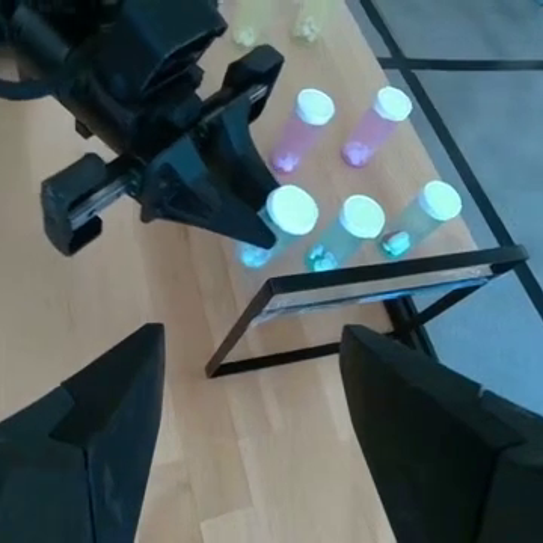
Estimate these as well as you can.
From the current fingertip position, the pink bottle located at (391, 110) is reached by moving 12.2 cm right, 3.8 cm up and 26.8 cm forward.
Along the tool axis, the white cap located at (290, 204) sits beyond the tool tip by 16.2 cm.
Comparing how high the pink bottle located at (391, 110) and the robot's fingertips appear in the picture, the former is higher.
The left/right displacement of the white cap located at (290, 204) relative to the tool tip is 3.5 cm right.
